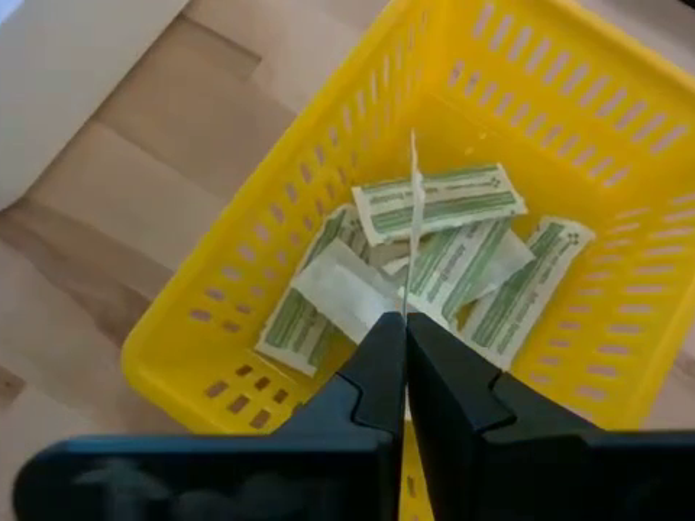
Q1. Camera distance of the spot at <96, 252> in inches? Tell me briefly.
A1. Maybe 6.8 in.

Q2. Which is farther away in this picture, the spot at <591, 411> or the yellow bin at <271, 290>? Answer in a sentence.
A2. The yellow bin at <271, 290> is deeper.

Q3. Please report the distance between the lens and the thin pale packet at <406, 203>. Use inches. Answer in a sentence.
A3. The thin pale packet at <406, 203> sits about 6.4 in away.

Q4. How far away does the spot at <433, 28> sit from the point where this was shot in inches? Tell me briefly.
A4. Estimated at 5.9 in.

